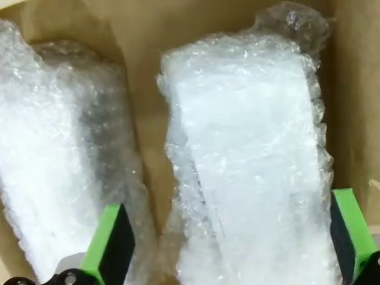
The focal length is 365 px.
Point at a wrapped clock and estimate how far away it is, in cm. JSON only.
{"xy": [248, 199], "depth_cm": 14.3}
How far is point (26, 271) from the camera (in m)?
0.168
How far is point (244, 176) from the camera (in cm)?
13.9
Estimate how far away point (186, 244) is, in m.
0.157
